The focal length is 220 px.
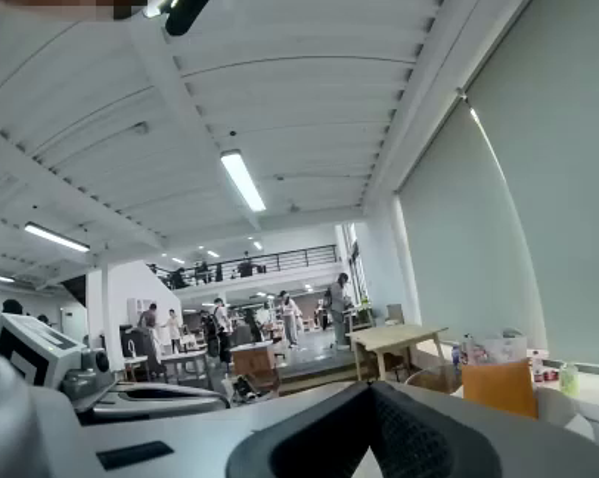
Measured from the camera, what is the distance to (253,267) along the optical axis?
5305 millimetres

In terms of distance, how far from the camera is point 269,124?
7.224 feet

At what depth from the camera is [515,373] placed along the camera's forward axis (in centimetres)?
62.4

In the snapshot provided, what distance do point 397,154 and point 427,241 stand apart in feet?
3.608

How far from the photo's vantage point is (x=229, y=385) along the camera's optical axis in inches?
123.57

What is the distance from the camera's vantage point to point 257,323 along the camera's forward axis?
14.331 ft

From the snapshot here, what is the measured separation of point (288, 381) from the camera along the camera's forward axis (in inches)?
127.90

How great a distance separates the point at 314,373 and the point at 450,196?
3.200m

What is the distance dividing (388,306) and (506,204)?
103.61 inches

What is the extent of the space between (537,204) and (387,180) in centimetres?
215.4

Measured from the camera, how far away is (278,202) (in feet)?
12.411

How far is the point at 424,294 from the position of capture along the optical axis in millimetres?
2461

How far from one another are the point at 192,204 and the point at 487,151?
3717 millimetres

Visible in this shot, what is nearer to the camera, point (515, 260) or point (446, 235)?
point (515, 260)

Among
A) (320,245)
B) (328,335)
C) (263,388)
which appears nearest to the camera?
(263,388)

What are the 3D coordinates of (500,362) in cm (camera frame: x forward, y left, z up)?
(102.2, -142.9, -89.6)

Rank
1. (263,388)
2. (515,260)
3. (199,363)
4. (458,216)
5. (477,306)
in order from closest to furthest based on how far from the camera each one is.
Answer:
(515,260) < (477,306) < (458,216) < (263,388) < (199,363)

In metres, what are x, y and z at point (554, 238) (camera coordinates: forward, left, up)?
(0.725, -1.381, 0.066)

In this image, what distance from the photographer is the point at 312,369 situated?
3.375 meters

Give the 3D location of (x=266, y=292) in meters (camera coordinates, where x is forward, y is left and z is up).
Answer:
(5.157, 0.788, -1.213)

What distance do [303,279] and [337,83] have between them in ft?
13.278

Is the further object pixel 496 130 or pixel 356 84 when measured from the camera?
pixel 356 84

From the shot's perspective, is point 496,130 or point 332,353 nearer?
point 496,130
